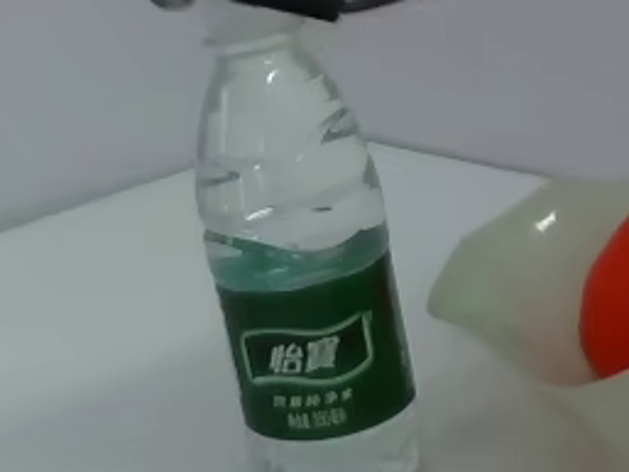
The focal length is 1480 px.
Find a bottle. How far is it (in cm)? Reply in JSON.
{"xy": [287, 177], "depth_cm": 46.6}
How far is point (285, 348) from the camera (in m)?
0.479
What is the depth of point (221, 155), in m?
0.476
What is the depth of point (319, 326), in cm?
47.4
